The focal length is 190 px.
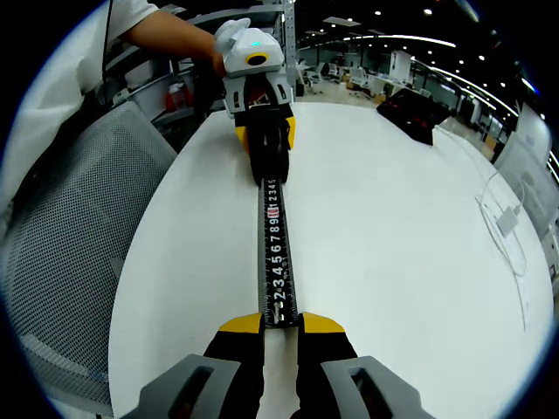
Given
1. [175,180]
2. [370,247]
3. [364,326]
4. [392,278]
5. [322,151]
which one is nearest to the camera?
[364,326]

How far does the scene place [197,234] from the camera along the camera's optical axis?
0.171m

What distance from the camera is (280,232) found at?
15.4cm

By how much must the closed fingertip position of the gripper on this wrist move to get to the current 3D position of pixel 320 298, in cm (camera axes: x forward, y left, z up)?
(0.8, -2.6, 0.3)

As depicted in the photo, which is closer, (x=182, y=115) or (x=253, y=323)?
(x=253, y=323)

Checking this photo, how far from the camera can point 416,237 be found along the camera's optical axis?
0.539ft

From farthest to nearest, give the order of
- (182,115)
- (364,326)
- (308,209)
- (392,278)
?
1. (182,115)
2. (308,209)
3. (392,278)
4. (364,326)

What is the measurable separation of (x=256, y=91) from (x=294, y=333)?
29.1 cm

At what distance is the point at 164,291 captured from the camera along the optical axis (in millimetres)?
132

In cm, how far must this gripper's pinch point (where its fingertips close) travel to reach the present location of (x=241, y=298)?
3.6

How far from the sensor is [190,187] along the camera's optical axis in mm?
216

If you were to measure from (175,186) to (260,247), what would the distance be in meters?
0.160

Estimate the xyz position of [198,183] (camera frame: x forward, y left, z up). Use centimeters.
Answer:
(21.9, 10.7, 5.0)

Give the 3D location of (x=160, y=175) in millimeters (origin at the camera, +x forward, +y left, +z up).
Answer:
(270, 216, 82)

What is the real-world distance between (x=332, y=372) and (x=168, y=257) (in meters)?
0.168

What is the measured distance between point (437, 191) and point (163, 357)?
0.394 metres

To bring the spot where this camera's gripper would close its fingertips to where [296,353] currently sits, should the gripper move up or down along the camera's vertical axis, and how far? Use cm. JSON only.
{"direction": "down", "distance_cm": 3.1}

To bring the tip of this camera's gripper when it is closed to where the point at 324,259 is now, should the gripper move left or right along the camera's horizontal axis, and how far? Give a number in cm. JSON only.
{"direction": "right", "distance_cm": 3.3}

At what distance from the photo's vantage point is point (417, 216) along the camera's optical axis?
183 millimetres

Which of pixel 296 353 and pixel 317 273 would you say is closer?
pixel 296 353

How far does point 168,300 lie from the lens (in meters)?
0.128

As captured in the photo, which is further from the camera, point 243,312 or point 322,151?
point 322,151

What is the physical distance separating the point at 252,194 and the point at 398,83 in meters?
4.487

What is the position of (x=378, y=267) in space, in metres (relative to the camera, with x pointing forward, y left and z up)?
(0.147, -0.087, -0.041)

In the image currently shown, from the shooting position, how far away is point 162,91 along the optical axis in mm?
762

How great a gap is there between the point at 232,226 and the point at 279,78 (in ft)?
0.699

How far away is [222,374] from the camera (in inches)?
1.76
